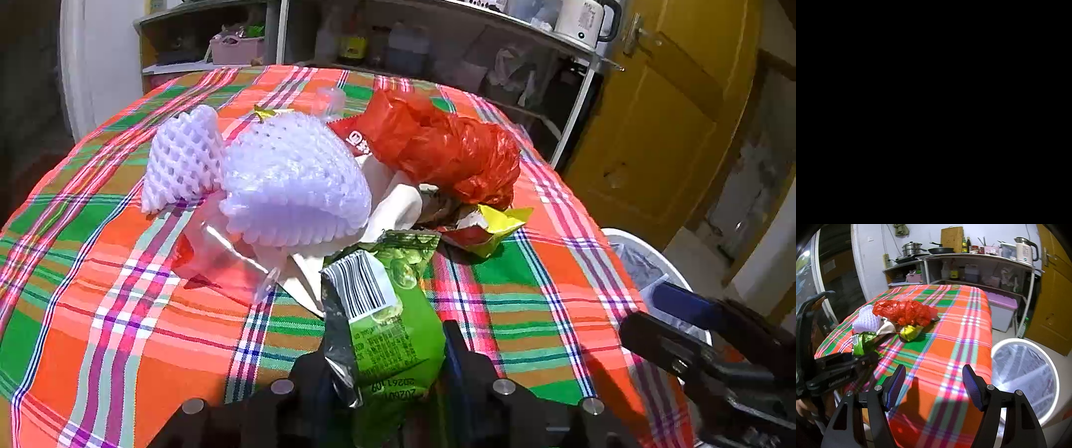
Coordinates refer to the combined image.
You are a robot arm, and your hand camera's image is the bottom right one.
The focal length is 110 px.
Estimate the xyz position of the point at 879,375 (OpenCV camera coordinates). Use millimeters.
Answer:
(-92, 60, 156)

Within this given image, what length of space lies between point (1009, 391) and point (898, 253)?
2018mm

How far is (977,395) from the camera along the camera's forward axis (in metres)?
0.070

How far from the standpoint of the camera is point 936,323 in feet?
0.816

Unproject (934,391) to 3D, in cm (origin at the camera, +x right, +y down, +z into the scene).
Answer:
(0.1, 7.0, 13.3)

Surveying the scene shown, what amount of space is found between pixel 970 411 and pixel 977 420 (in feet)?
0.052

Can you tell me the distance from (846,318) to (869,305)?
25.4 cm

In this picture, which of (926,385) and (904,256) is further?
(904,256)

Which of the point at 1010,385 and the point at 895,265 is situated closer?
the point at 1010,385

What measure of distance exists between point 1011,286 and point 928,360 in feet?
3.805

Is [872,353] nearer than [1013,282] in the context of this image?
Yes

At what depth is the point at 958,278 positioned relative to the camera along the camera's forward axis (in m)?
1.108

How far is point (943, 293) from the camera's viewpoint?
41.1 centimetres

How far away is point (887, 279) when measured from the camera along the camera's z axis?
4.198 feet

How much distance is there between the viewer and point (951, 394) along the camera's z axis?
0.126m

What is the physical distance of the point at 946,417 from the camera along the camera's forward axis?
10.4 centimetres

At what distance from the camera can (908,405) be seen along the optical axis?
0.118 meters
